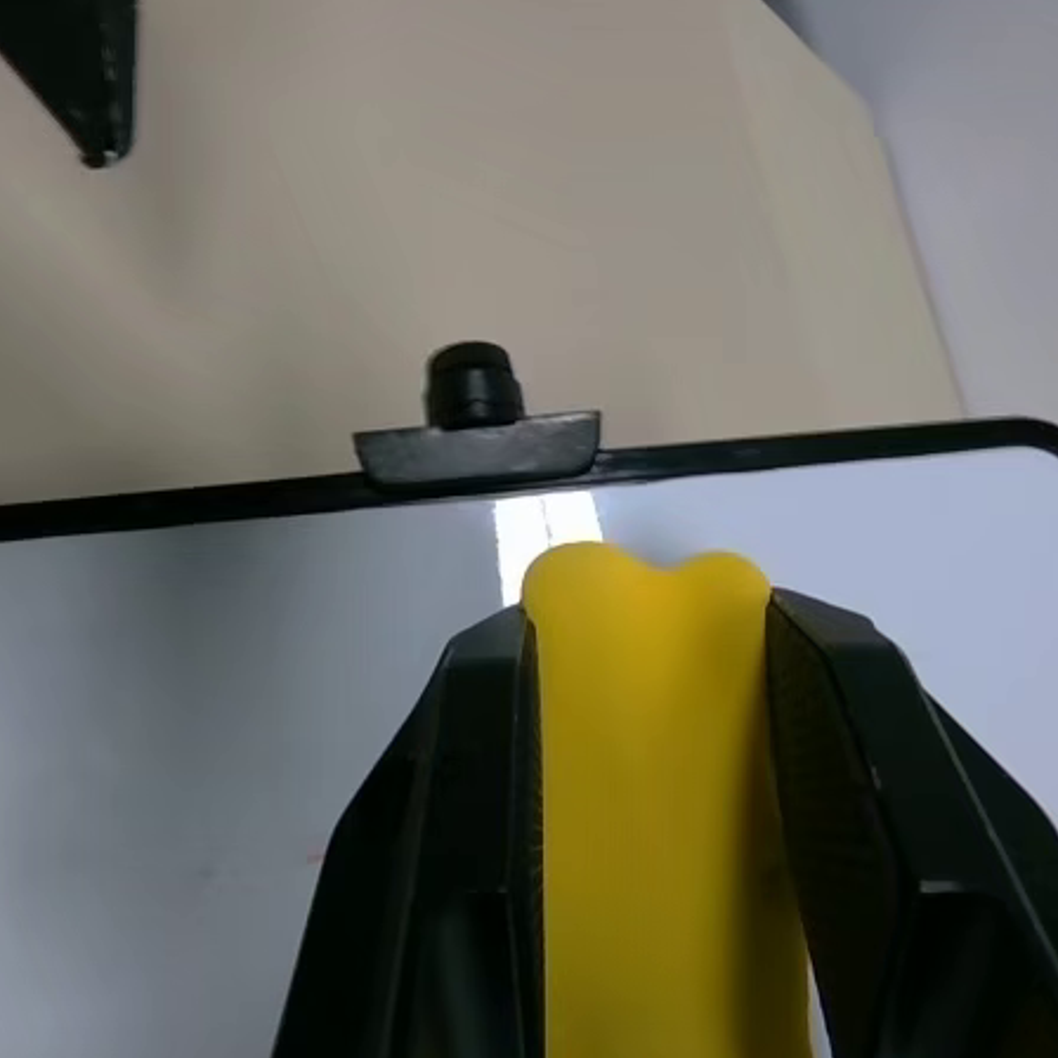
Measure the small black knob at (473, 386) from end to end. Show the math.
Real size: about 1.1 cm
Edge pixels: (428, 386), (518, 386)
Size in the image = 518 - 428 = 90 px
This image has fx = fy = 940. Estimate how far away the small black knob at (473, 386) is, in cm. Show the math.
Distance from the camera = focal length * real size / size in the image = 940 * 1.1 / 90 = 11.5 cm
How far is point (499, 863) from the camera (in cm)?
6.4
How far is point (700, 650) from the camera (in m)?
0.098
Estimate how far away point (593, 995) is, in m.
0.086
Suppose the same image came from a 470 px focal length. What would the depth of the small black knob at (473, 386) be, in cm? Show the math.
Distance from the camera = focal length * real size / size in the image = 470 * 1.1 / 90 = 5.7 cm
